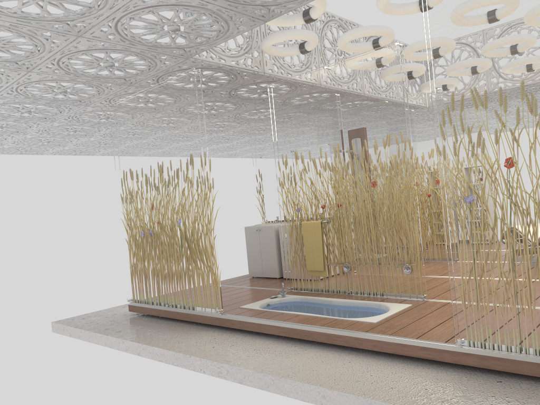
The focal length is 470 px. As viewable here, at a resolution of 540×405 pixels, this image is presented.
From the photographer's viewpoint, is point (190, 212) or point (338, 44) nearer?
point (190, 212)

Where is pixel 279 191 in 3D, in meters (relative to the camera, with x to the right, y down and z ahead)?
(0.12, -0.14, 5.88)

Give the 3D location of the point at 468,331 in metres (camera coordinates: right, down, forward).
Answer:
(1.33, 0.86, 3.13)

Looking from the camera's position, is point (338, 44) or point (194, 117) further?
point (338, 44)

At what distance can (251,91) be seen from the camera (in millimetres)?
6919

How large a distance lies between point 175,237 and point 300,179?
1626 mm

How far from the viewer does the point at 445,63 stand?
3.13m

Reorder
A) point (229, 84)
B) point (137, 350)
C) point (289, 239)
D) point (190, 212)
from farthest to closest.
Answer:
point (229, 84) → point (289, 239) → point (190, 212) → point (137, 350)

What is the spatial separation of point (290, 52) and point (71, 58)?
8.64 feet

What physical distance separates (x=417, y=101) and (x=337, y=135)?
259 centimetres

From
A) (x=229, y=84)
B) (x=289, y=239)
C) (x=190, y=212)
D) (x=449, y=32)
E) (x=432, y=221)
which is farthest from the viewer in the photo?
(x=432, y=221)

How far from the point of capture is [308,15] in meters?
4.89

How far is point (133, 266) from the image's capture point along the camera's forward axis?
597 cm

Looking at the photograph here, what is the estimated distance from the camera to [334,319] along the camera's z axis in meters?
4.25

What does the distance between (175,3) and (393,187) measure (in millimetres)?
2709

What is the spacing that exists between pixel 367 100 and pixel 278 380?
118 inches

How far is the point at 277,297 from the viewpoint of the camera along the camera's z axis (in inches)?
217

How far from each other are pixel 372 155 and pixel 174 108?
2.23m

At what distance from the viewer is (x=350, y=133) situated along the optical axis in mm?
5120

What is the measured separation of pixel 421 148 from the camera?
7188 mm

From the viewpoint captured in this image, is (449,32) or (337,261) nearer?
(449,32)

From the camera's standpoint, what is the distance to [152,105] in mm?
5478

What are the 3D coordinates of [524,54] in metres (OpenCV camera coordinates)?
(1.53, -0.89, 2.81)
